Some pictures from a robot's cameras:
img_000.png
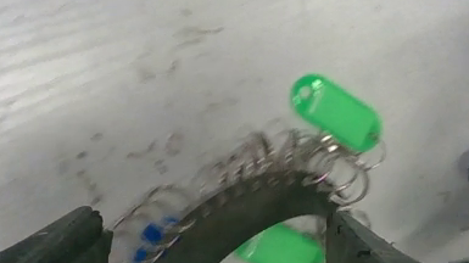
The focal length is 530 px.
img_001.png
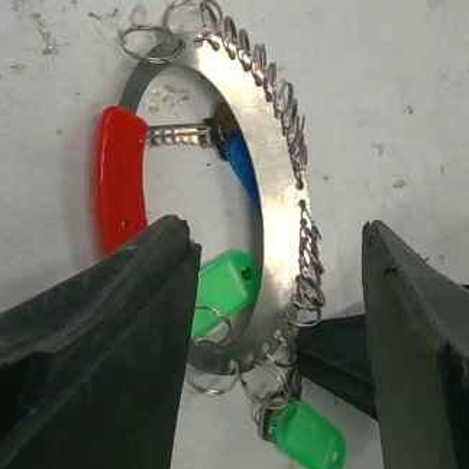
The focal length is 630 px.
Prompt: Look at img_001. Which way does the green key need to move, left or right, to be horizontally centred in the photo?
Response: left

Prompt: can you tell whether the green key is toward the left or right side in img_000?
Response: right

